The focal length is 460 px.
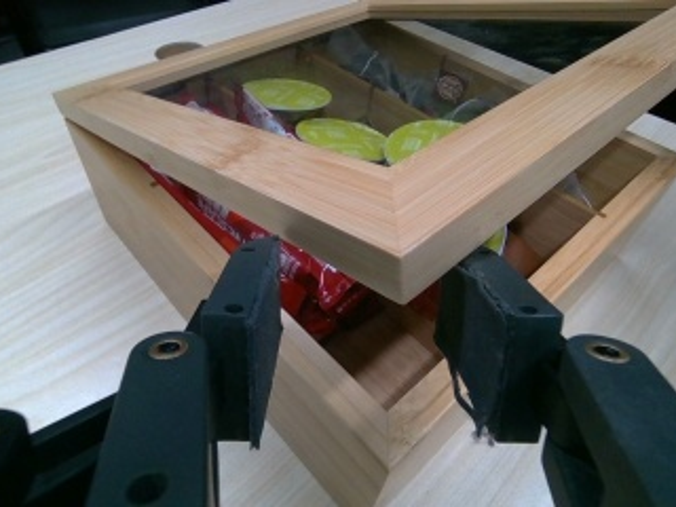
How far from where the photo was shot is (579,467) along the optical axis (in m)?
0.065

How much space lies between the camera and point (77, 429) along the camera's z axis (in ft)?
0.201

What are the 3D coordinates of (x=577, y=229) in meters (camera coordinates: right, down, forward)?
(0.110, -0.011, 0.213)

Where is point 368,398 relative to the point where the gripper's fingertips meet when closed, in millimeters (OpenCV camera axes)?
(3, 36, 25)

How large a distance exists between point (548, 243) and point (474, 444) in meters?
0.102

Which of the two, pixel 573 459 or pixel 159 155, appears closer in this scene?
pixel 573 459

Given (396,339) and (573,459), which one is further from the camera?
(396,339)

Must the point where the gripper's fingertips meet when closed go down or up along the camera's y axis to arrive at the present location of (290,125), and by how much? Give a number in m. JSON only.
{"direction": "up", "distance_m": 0.074}

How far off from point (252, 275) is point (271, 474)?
0.140 m

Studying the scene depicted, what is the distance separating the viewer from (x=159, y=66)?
0.251 meters

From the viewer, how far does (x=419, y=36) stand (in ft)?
0.950

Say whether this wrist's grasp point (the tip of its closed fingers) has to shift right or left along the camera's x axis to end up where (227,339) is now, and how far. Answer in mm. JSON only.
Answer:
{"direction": "left", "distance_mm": 23}

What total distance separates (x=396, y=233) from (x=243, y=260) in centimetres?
3.1

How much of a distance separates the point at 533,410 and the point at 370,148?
17.4 cm

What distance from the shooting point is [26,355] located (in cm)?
22.0

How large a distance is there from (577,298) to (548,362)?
0.207 meters

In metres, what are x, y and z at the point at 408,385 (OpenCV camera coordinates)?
(0.033, 0.062, 0.216)

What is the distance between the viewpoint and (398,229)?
0.280 ft

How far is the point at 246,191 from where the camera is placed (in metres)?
0.113

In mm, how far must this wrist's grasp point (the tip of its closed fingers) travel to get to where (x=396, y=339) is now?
126

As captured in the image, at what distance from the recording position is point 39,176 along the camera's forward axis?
0.311 metres

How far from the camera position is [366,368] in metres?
0.220

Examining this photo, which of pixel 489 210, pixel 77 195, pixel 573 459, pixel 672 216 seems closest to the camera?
pixel 573 459

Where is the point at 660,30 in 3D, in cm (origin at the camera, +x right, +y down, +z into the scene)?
(12.8, -8.9, 18.5)

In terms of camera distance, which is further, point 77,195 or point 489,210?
point 77,195

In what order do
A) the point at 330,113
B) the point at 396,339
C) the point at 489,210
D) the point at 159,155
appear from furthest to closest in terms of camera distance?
the point at 330,113 > the point at 396,339 > the point at 159,155 > the point at 489,210

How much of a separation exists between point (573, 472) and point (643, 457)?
0.017m
